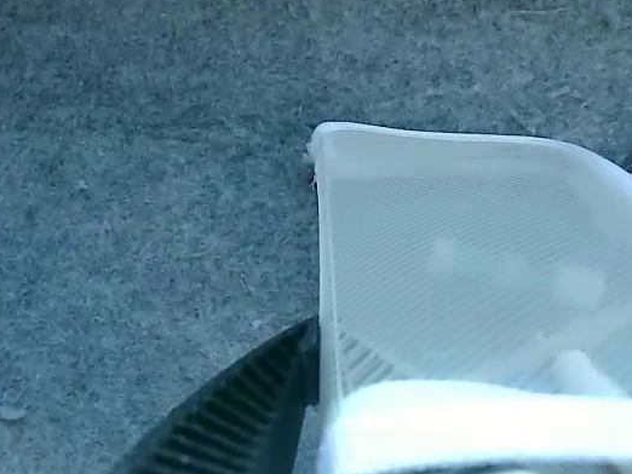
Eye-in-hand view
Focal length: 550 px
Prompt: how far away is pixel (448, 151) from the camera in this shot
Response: ~25.1 cm

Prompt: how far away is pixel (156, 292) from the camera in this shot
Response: ~28.2 cm

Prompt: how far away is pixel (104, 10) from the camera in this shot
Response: ~28.6 cm

